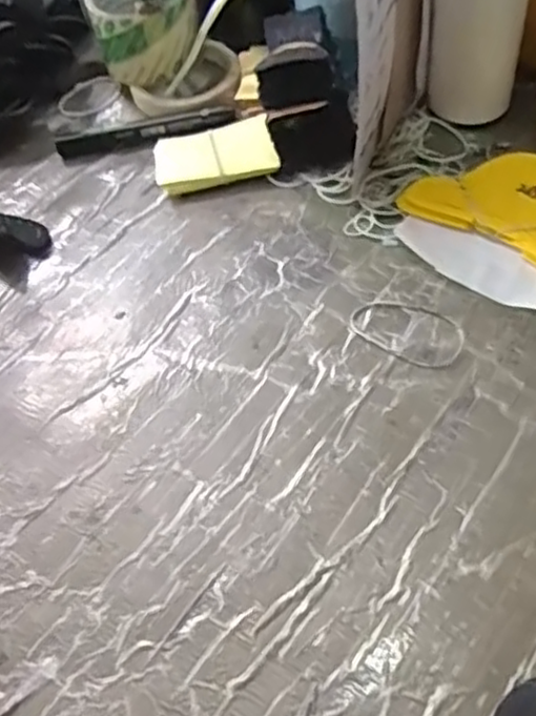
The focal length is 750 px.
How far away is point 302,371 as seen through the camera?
1.504ft

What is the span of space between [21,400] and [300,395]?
0.172 m

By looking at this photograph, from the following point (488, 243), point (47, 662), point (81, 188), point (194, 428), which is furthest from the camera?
point (81, 188)

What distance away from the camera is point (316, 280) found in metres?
0.498

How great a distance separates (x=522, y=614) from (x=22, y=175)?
0.482 meters

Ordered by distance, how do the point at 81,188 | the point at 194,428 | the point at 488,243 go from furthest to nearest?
the point at 81,188
the point at 488,243
the point at 194,428

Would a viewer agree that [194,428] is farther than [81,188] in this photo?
No

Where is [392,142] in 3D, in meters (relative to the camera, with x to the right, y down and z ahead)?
(0.093, -0.161, 0.552)

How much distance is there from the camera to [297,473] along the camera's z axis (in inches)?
16.51

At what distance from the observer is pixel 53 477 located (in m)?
0.437

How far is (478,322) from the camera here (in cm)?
46.0

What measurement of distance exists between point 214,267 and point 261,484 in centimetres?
16.7

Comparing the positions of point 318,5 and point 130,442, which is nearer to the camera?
point 130,442

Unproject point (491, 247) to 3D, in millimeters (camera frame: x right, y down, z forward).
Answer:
(147, -73, 487)

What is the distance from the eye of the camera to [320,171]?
0.550 metres

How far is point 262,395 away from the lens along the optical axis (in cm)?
45.2

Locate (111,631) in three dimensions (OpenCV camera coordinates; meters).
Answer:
(-0.077, 0.136, 0.380)

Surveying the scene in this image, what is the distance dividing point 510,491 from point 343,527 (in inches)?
3.57

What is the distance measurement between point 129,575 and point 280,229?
0.256 meters

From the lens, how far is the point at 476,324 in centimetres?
46.0

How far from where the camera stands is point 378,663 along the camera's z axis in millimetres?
356

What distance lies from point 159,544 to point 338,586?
98 millimetres

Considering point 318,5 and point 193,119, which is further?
point 193,119
